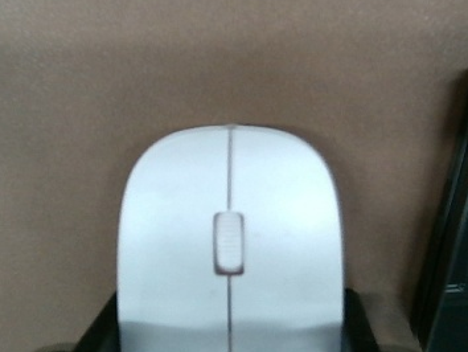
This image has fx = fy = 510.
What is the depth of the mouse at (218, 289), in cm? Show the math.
True span: about 5.4 cm
Endpoints: (118, 289), (343, 289)
Span in pixels = 343 - 118 = 225 px
Distance from the camera = focal length * true span / span in pixels = 510 * 5.4 / 225 = 12.2 cm
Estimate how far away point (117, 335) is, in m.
0.137
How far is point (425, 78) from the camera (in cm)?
13.5
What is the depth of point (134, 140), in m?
0.138
